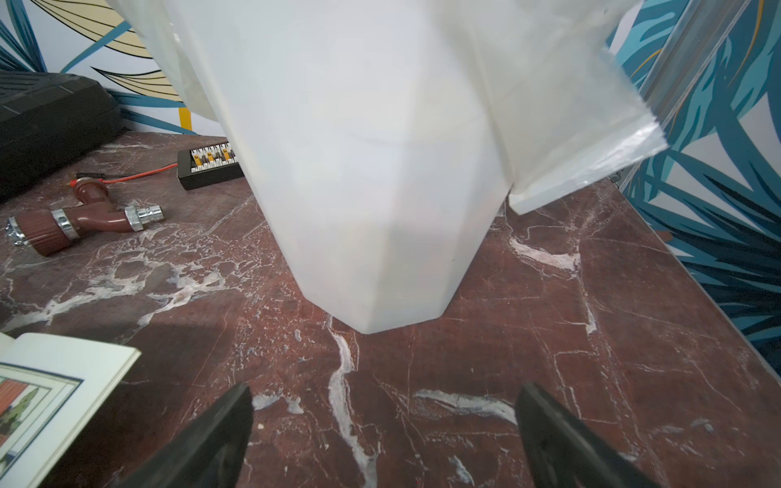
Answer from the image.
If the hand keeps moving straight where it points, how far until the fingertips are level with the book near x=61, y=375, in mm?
30 mm ahead.
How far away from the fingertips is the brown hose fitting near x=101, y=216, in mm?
Roughly 338 mm.
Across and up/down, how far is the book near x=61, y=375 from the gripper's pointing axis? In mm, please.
The gripper should go 162 mm to the left and 30 mm down.
